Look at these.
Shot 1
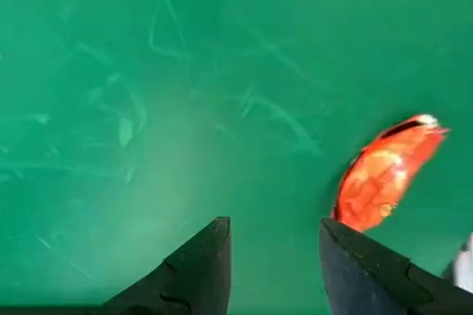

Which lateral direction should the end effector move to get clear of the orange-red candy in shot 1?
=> left
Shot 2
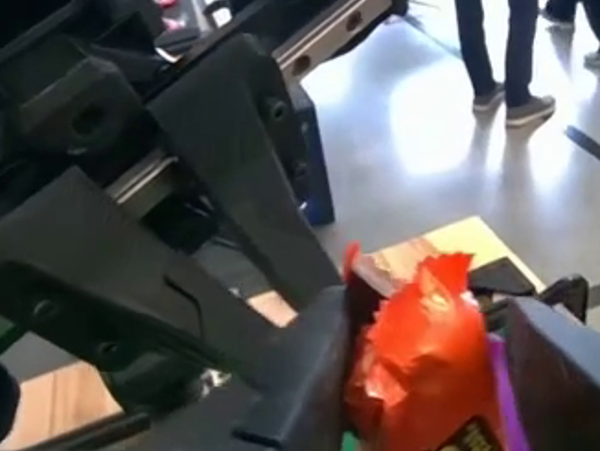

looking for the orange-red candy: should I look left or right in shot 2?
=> right
